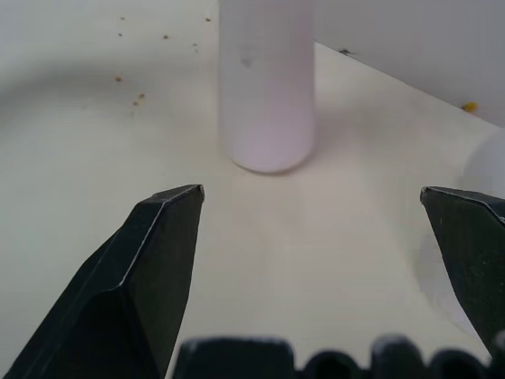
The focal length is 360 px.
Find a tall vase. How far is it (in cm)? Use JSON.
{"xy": [266, 25], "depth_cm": 20.8}
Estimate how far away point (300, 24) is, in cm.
21.5
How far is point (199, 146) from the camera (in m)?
0.31
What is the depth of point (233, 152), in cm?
28.4
